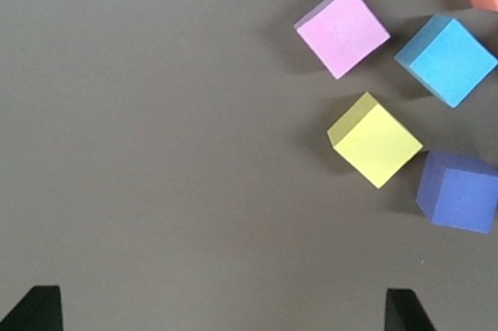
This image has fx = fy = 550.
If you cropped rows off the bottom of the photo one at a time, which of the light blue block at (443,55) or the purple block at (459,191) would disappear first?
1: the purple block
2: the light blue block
1: the purple block
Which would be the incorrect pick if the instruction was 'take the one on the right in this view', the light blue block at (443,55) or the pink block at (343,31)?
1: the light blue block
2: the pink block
2: the pink block
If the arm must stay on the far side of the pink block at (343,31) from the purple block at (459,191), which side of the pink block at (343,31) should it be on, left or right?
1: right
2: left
2: left
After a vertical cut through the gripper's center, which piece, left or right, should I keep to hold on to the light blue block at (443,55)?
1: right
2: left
1: right
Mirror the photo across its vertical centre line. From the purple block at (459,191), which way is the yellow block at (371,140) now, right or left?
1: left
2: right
2: right
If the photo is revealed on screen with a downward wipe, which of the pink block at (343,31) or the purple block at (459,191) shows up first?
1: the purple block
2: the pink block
2: the pink block
